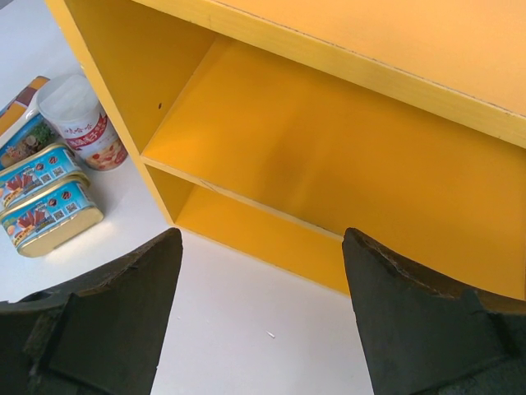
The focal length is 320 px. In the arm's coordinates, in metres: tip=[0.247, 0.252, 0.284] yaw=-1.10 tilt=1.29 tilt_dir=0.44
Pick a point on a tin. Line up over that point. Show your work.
Tin: pixel (59, 213)
Where the gripper would land: (241, 295)
Offset right in the image ≈ -0.216 m
Offset up in the image ≈ 0.084 m
Image right, in the arm's axes = (cos(yaw), sin(yaw)) = (cos(-1.10), sin(-1.10)) = (0.454, -0.891)
Image up, in the arm's axes = (-sin(yaw), cos(yaw)) = (0.891, 0.454)
Move = offset right * image right + offset up * image up = -0.216 * (0.454, -0.891) + 0.084 * (0.891, 0.454) = (-0.023, 0.231) m
Goal = tip + move = (0.247, 0.252) + (-0.023, 0.231) = (0.224, 0.483) m
Length of the move = sqrt((-0.023)^2 + 0.231^2) = 0.232 m
Lined up before the move (within 0.02 m)? 0.232 >= 0.02, so no
